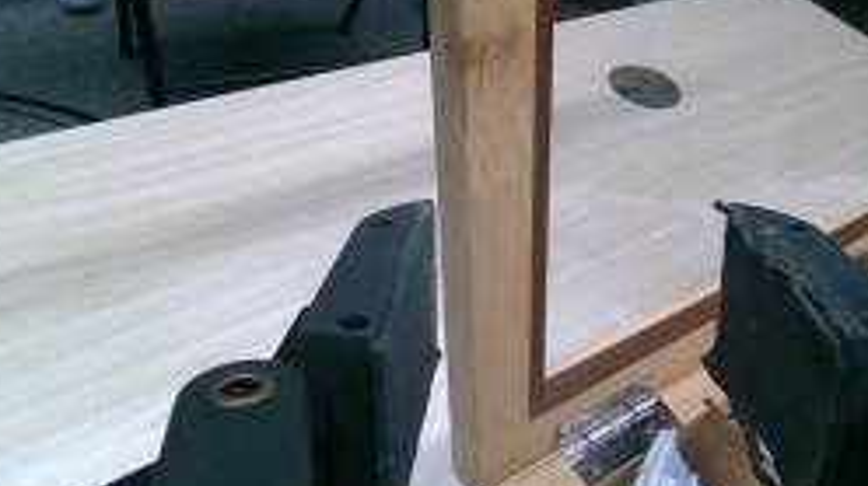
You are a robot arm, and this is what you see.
Question: 0.27 inches wide hole, the hinge at [607, 431] pass or not
Return a boolean.
Answer: false

